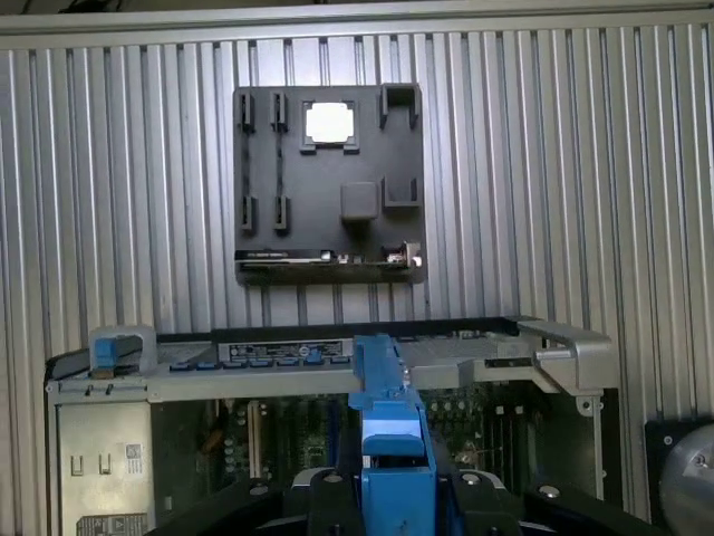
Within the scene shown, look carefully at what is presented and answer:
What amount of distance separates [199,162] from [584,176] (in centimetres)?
42.7

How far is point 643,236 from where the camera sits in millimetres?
488

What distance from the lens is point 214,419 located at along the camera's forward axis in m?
0.437

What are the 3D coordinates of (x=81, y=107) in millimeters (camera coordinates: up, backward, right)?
(181, -475, -300)

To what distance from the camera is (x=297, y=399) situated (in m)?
0.463

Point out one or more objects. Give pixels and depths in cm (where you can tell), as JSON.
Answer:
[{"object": "slatted table", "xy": [558, 168], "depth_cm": 49.0}, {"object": "grey fixture tray", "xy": [336, 190]}, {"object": "small silver chip", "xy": [331, 122], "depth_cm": 46.0}]

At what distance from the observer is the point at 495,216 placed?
0.487 metres

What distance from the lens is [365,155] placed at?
47.5 cm

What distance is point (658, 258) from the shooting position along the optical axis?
1.605ft

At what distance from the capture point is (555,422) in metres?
0.405

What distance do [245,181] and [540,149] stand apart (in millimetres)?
328

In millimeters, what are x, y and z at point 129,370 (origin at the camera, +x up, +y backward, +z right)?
(-72, -325, -168)

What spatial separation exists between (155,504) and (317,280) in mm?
248

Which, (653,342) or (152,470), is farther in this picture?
(653,342)

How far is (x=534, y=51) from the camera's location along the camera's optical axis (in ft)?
1.628

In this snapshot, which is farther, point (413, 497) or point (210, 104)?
point (210, 104)

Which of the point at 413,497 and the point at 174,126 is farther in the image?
the point at 174,126

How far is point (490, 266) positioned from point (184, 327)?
34.0 centimetres
